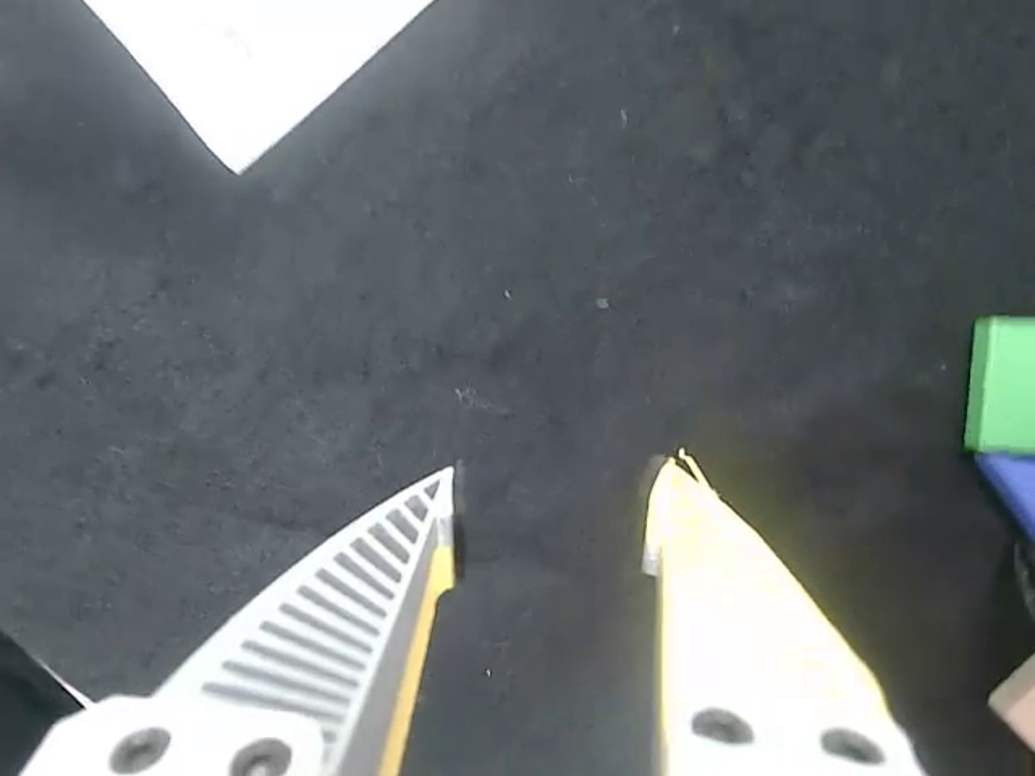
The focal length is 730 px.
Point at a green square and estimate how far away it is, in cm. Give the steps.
Position in the image: (1000, 404)
Edge pixels: (999, 317), (999, 450)
Size in the image = 450 − 317 = 133 px
True size ≈ 3.6 cm
Depth = focal length × true size ÷ size in the image = 730 × 3.6 ÷ 133 = 19.8 cm
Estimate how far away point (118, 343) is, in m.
0.224
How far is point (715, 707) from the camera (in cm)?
7.6
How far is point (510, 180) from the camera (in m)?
0.213
